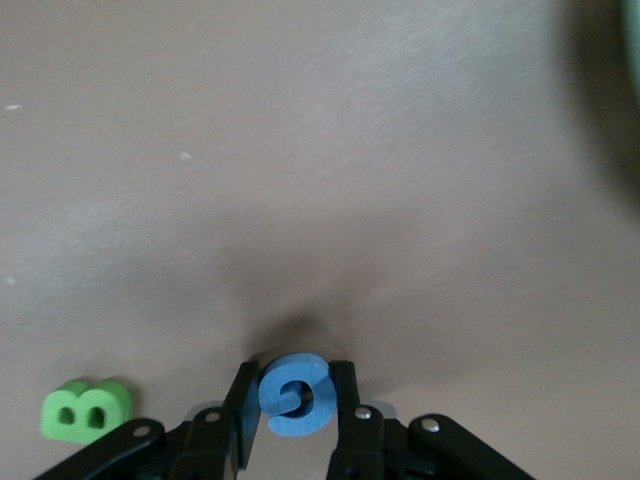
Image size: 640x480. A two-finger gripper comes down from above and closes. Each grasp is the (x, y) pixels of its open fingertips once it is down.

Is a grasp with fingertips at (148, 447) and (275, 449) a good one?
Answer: No

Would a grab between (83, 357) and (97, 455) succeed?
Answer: Yes

